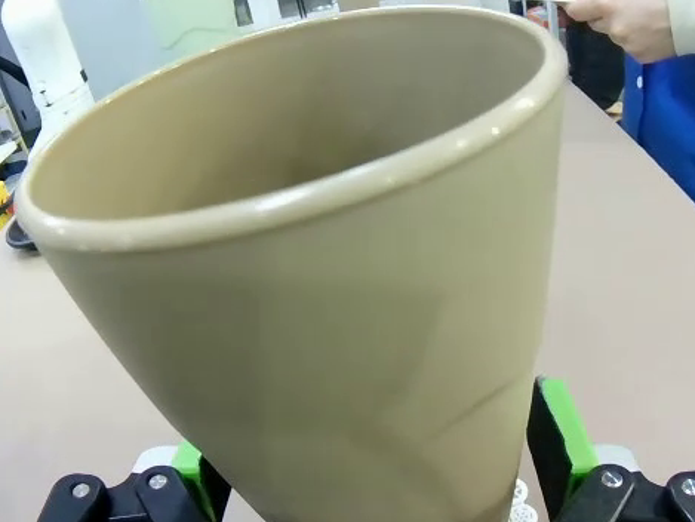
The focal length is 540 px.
Seen from the camera, the surface at [514, 246] lies at a depth of 5.9 cm.
Along the camera's viewing axis, the surface at [411, 74] is 10.4 cm out.
Between the surface at [442, 384] and the surface at [171, 499], the one more in the foreground is the surface at [442, 384].
The distance of the surface at [442, 384] from the surface at [514, 246] is about 1.9 cm.
The image puts the surface at [409, 398] at a depth of 6.4 cm.
Of the surface at [288, 5] and the surface at [661, 54], the more remote from the camera is the surface at [288, 5].
The direct distance between the surface at [171, 499] and the surface at [409, 398] works out to 5.4 cm.
The Euclidean distance from the surface at [411, 74] to the surface at [288, 5] measures 415.8 cm.
